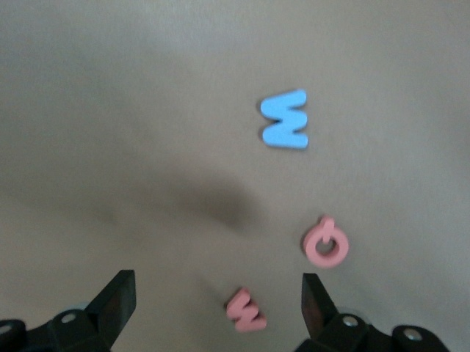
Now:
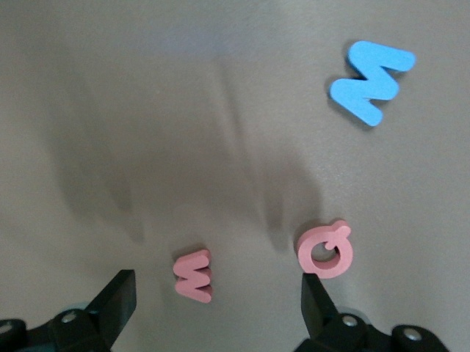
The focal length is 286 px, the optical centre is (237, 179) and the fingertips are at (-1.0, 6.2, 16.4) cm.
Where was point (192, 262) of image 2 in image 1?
[239, 302]
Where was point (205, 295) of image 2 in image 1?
[260, 323]
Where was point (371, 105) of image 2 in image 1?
[295, 134]
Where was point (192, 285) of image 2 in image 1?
[247, 320]
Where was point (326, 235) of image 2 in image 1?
[320, 232]
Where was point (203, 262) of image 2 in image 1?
[246, 298]
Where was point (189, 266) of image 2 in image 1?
[238, 307]
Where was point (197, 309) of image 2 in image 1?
[259, 336]
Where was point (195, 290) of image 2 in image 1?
[251, 323]
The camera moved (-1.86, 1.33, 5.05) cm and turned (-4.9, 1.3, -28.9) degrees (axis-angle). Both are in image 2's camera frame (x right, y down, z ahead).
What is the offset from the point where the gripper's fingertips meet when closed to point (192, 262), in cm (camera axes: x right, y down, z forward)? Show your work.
Match in image 1: (239, 302)
Lens distortion: small, but there's too little parallax to triangulate reliably
Depth: about 17.9 cm
Right of the camera = (x - centre x) * depth / focal length = (192 - 237) * 17.9 / 286 = -2.8 cm
Down from the camera = (y - centre y) * depth / focal length = (262 - 179) * 17.9 / 286 = 5.2 cm
From the fingertips = (right, down, depth) - fingertips = (-2.8, 5.2, 17.9) - (-1.0, 6.2, 16.4) = (-1.8, -1.0, 1.5) cm
Is that point where the fingertips would close? no
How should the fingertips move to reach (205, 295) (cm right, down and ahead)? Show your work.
Match in image 1: (260, 323)
Lens distortion: small
Without the rotation = (260, 323) rotated by (4.9, -1.3, 28.9) degrees = (189, 287)
Parallax in x = 189 - 205 = -16 px
Pixels from centre = 189 - 237 = -48 px
Depth = (focal length * move right - pixels from centre * move ahead) / parallax = (286 * (-1.86) - (-48) * 5.05) / (-16) = (-531.96 - (-242.4)) / (-16) = -289.56 / (-16) = 18.1 cm
Right of the camera: about -2.0 cm
Down from the camera: about 7.5 cm
From the fingertips = (right, down, depth) - fingertips = (-2.0, 7.5, 18.1) - (-1.0, 6.2, 16.4) = (-1.0, 1.3, 1.7) cm
Is that point where the fingertips would close? no
